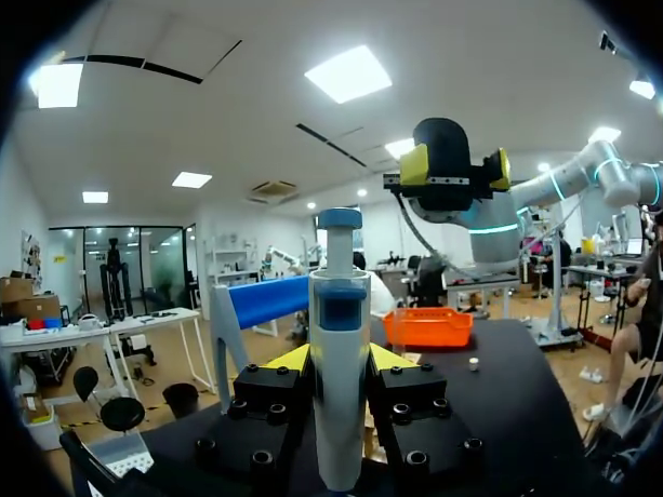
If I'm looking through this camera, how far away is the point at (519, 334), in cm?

Roughly 51.8 cm.

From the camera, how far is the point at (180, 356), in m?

Roughly 2.271 m.

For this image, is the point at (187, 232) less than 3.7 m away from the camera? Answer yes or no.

No.

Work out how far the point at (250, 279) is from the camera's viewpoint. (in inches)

Roughly 196.8 in.

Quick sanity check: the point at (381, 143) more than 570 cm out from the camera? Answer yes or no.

No.

